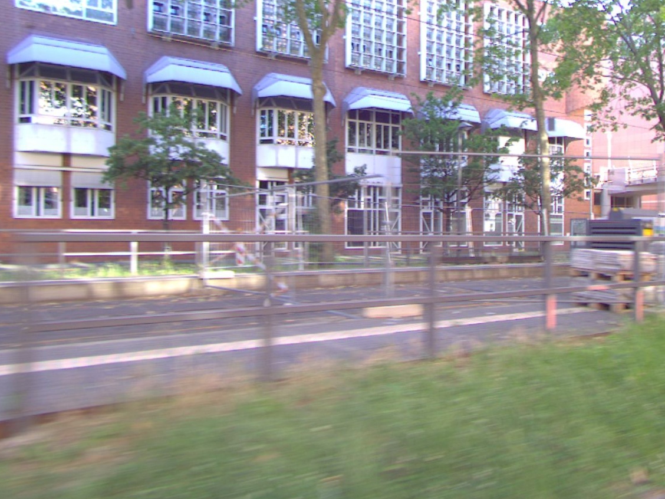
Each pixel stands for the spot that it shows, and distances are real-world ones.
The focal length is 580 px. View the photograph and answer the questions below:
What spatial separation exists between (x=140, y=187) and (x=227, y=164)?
4.95 meters

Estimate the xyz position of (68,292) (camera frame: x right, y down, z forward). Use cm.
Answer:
(-492, 76, 1111)

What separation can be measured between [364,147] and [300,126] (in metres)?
4.33

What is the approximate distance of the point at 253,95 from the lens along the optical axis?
30168mm

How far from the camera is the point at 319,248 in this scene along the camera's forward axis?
55.3ft

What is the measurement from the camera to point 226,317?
885cm

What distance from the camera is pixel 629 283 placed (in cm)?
643

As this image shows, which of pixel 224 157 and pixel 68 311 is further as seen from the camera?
pixel 224 157

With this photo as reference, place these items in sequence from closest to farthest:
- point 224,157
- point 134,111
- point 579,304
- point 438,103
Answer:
point 579,304 → point 134,111 → point 224,157 → point 438,103

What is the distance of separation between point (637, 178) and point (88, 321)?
4407 centimetres

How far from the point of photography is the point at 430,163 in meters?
32.3

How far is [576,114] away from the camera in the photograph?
4386 centimetres

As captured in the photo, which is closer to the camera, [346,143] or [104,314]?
[104,314]

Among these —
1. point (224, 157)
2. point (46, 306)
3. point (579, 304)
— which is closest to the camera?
point (579, 304)

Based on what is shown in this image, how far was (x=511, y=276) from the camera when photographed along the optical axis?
50.1 feet

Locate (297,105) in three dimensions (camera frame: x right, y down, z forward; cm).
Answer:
(-188, -744, 3099)

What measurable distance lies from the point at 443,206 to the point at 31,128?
20931 millimetres

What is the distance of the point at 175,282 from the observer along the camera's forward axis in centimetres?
1223

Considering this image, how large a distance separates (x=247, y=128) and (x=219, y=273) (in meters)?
19.1

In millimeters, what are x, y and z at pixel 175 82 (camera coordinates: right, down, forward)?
(-7586, -7793, 28128)

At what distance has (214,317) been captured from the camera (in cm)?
879

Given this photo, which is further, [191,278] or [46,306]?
[191,278]

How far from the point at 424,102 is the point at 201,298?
23899 millimetres
